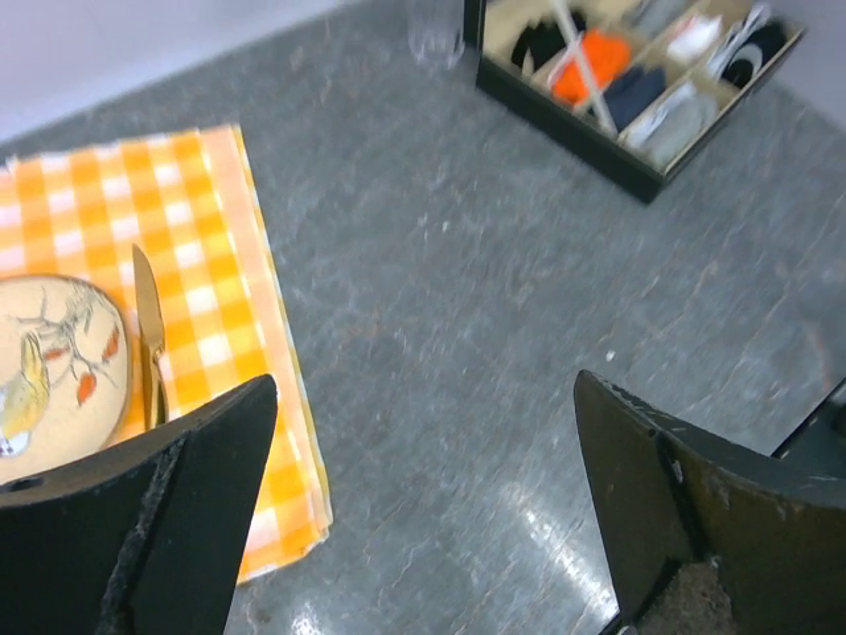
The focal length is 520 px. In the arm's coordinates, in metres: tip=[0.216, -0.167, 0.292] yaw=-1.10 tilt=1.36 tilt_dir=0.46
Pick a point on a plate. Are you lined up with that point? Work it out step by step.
Plate: at (53, 359)
Spot straight below the gripper: (410, 512)
Gap right in the picture ≈ -0.299 m
Gap up in the picture ≈ 0.116 m
Picture right, in the arm's axes = (cos(yaw), sin(yaw)) = (cos(-1.10), sin(-1.10)) = (0.454, -0.891)
Picture up, in the arm's axes = (-sin(yaw), cos(yaw)) = (0.891, 0.454)
Move = gap right × picture right + gap up × picture up = -0.299 × (0.454, -0.891) + 0.116 × (0.891, 0.454) = (-0.032, 0.319) m
Goal = tip + move = (0.216, -0.167) + (-0.032, 0.319) = (0.184, 0.152) m
Length of the move = √((-0.032)² + 0.319²) = 0.321 m
Lined up (within 0.02 m)? 0.321 ≥ 0.02, so no
